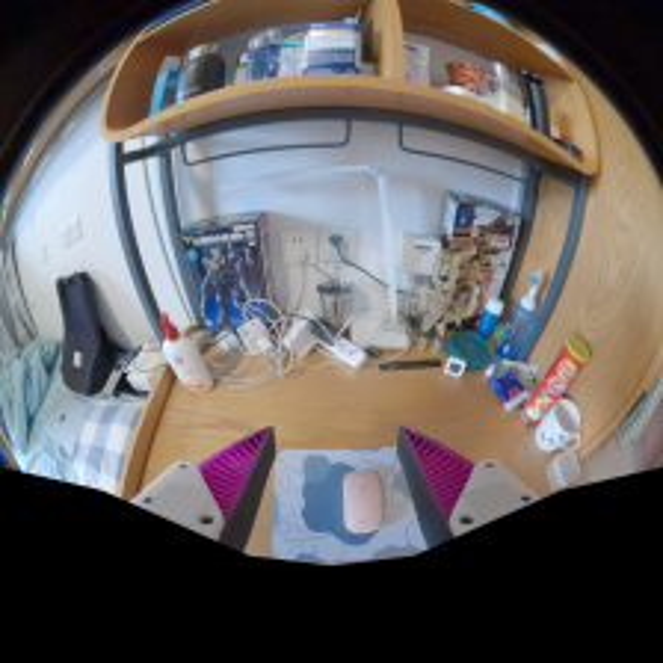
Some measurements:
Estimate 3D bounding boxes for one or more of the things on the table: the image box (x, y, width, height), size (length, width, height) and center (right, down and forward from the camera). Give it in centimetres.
- white power strip: [326, 337, 41, 33], [8.3, 4.2, 5.0], [3.9, 5.7, 58.5] cm

